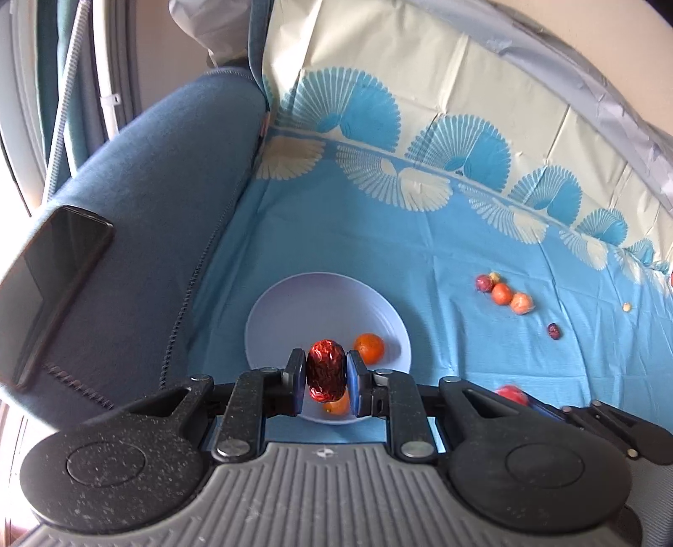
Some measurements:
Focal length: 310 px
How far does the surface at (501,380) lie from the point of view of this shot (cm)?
Its depth is about 38.2 centimetres.
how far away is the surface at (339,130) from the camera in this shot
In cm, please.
Depth: 59.8 centimetres.
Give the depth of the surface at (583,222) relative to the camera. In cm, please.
About 69.4 centimetres.
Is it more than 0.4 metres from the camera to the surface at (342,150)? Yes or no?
yes
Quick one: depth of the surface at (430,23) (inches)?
It's about 17.3 inches away.
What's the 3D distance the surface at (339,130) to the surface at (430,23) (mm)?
Approximately 312 millimetres.
